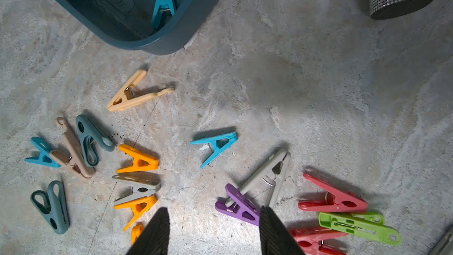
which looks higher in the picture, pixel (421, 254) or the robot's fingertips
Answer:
the robot's fingertips
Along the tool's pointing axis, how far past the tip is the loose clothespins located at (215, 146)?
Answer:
9.7 cm
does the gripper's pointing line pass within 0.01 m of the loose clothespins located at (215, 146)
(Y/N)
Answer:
N
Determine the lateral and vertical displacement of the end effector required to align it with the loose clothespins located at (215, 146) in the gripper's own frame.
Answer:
right by 0.6 cm, down by 3.2 cm
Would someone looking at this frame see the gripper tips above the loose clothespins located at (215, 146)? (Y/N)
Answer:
N
